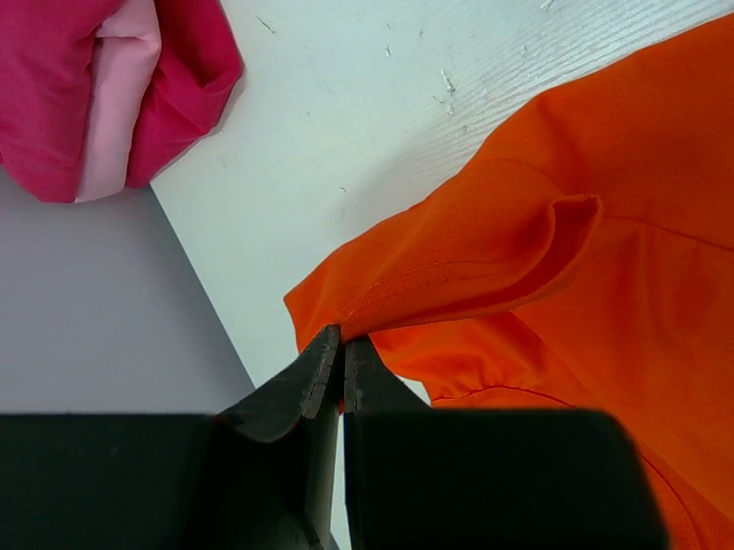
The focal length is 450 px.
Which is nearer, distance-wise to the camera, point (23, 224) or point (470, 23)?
point (470, 23)

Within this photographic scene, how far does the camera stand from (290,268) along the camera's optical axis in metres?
0.355

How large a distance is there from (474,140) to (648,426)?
0.178m

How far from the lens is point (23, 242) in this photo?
34.5 centimetres

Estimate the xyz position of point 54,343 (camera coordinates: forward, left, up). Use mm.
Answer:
(345, 239, -47)

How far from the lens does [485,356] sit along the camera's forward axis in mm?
271

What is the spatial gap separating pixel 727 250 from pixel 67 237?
0.445 metres

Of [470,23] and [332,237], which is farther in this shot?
[332,237]

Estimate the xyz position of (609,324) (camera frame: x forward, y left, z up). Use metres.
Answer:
(0.230, -0.128, -0.022)

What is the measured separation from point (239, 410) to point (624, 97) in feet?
0.692

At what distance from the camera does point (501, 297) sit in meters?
0.165

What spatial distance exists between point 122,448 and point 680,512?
305 millimetres

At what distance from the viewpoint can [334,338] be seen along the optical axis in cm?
12.9

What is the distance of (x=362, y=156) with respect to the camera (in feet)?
0.935

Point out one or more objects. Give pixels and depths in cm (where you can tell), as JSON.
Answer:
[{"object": "orange cloth", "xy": [574, 276]}, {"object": "pink t-shirt", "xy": [69, 80], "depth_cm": 26.9}]

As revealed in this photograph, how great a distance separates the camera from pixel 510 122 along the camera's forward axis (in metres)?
0.218

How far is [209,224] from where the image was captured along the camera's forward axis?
0.386 m
